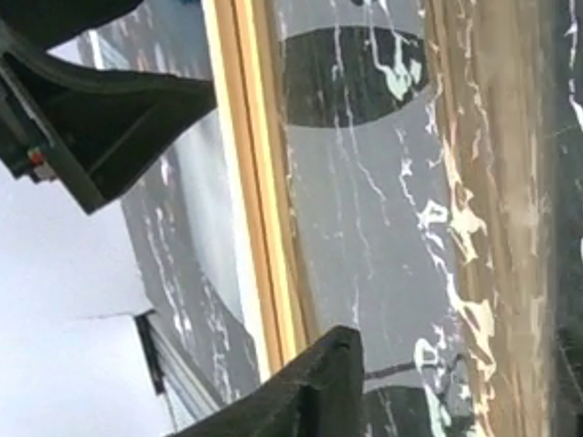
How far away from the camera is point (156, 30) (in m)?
0.523

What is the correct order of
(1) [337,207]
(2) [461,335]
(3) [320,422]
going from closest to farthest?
(3) [320,422], (2) [461,335], (1) [337,207]

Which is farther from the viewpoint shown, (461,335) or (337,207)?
(337,207)

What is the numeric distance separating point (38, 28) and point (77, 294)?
0.467m

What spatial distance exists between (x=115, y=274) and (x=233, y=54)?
56.9 cm

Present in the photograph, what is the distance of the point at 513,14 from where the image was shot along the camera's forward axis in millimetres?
212

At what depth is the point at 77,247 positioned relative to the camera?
888mm

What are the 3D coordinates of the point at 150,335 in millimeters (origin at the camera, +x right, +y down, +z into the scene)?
(-141, 124, 949)

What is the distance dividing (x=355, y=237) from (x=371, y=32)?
0.306 ft

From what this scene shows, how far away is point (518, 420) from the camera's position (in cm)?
26.7

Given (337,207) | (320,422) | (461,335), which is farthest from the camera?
(337,207)

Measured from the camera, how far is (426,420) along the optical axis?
1.101 ft

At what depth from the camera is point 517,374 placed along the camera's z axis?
0.259 m

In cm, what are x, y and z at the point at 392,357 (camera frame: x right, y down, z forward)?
(4.2, 5.7, 35.1)

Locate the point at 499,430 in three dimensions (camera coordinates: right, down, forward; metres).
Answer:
(0.070, 0.072, 0.281)

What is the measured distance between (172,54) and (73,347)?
0.493 meters

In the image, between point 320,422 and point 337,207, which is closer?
point 320,422

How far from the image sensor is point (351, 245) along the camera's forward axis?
354mm

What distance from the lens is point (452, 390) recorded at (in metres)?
0.307

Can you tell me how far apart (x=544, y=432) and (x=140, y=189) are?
1.690 feet

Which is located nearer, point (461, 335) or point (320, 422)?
point (320, 422)

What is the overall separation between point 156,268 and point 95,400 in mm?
243

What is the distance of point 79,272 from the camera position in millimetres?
899
